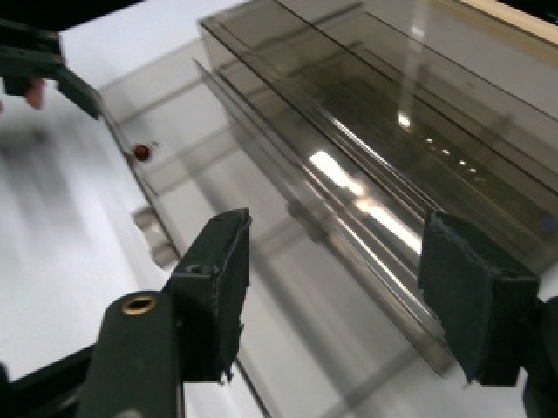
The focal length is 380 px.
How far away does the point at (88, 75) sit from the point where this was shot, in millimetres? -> Roughly 422 millimetres.
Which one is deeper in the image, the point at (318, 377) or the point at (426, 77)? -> The point at (426, 77).
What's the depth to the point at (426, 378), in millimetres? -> Roughly 199 millimetres.
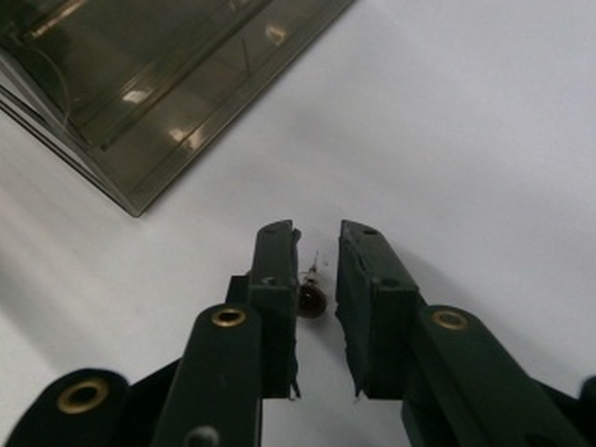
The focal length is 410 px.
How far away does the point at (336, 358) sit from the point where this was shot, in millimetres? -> Roughly 115 millimetres.
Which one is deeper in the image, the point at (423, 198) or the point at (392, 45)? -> The point at (392, 45).
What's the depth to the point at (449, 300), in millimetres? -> Roughly 121 millimetres.
